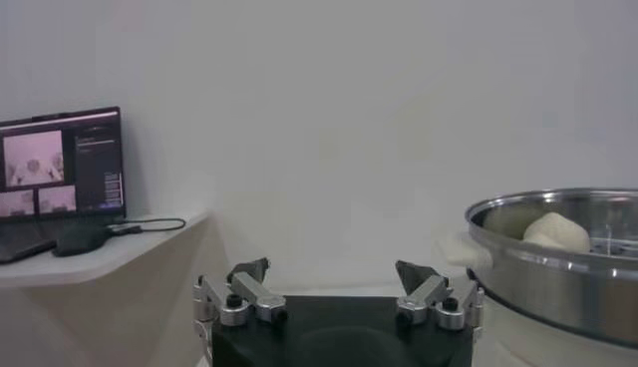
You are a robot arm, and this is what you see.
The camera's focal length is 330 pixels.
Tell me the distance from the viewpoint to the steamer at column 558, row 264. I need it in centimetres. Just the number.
28.4
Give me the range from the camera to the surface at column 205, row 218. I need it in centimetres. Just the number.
77.4
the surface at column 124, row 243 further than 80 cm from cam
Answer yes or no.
no
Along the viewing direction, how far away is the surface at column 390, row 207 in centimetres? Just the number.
71.4
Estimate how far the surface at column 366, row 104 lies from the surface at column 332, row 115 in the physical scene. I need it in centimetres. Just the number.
7.5
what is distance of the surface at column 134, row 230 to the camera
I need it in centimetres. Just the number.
60.6
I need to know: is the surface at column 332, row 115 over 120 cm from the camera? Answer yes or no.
no
